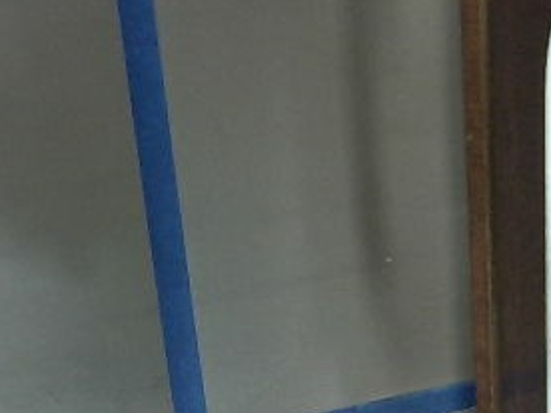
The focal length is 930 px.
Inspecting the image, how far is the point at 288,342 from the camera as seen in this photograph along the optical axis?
285 millimetres

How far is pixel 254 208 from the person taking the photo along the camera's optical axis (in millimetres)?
274

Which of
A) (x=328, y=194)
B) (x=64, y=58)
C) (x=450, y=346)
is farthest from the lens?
(x=450, y=346)

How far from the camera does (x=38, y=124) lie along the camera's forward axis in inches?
9.88

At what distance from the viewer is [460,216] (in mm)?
293

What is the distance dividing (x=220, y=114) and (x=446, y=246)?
0.085m

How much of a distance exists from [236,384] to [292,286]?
0.114ft

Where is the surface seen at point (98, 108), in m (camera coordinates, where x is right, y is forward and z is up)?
(-0.049, 0.255, 0.027)

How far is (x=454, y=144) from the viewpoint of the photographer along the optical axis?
28.8 centimetres

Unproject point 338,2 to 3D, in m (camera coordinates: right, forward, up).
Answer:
(0.018, 0.268, 0.059)

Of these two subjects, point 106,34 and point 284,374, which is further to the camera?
point 284,374

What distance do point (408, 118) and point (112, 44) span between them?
0.091 metres

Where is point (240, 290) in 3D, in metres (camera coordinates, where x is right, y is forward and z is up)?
(-0.011, 0.278, -0.025)

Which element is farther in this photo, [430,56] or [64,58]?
[430,56]

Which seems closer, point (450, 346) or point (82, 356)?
point (82, 356)

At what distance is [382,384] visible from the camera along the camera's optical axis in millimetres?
298

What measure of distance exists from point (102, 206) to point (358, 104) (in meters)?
0.081

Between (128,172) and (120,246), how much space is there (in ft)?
0.071

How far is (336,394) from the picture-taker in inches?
11.56

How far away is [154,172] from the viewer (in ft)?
0.862

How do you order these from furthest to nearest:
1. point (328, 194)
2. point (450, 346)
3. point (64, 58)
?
point (450, 346) → point (328, 194) → point (64, 58)

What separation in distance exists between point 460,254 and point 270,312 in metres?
0.064

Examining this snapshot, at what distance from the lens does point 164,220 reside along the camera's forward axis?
267 millimetres
